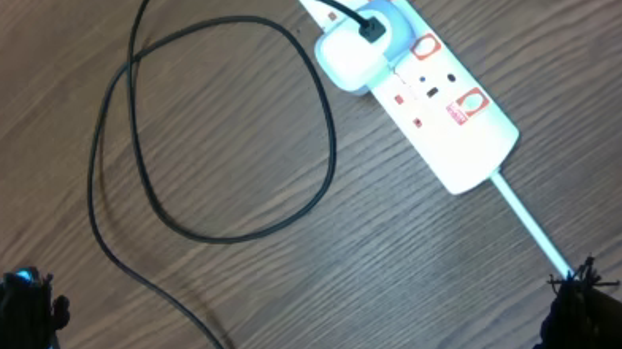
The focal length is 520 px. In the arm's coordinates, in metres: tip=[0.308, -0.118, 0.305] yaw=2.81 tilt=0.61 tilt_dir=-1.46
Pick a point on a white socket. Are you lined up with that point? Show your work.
White socket: at (435, 103)
Where the gripper would land if lowered vertically: (423, 210)
Error right in the picture ≈ 0.012 m
Error up in the picture ≈ 0.078 m
Picture right, in the arm's axes = (cos(yaw), sin(yaw)) = (cos(2.81), sin(2.81)) = (-0.946, 0.326)
Picture up, in the arm's axes = (-sin(yaw), cos(yaw)) = (-0.326, -0.946)
Move = error right · picture right + error up · picture up = 0.012 · (-0.946, 0.326) + 0.078 · (-0.326, -0.946) = (-0.037, -0.070) m
New position = tip + move = (0.308, -0.118) + (-0.037, -0.070) = (0.271, -0.188) m
Distance to move = √((-0.037)² + (-0.070)²) = 0.079 m
Lined up (within 0.02 m)? 0.079 ≥ 0.02, so no
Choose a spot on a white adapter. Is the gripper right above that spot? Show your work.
White adapter: at (351, 59)
Where the gripper would land if lowered vertically: (423, 210)
Error right in the picture ≈ -0.045 m
Error up in the picture ≈ 0.109 m
Picture right, in the arm's axes = (cos(yaw), sin(yaw)) = (cos(2.81), sin(2.81)) = (-0.946, 0.326)
Picture up, in the arm's axes = (-sin(yaw), cos(yaw)) = (-0.326, -0.946)
Move = error right · picture right + error up · picture up = -0.045 · (-0.946, 0.326) + 0.109 · (-0.326, -0.946) = (0.007, -0.118) m
New position = tip + move = (0.308, -0.118) + (0.007, -0.118) = (0.315, -0.236) m
Distance to move = √(0.007² + (-0.118)²) = 0.118 m
Lined up (within 0.02 m)? 0.118 ≥ 0.02, so no
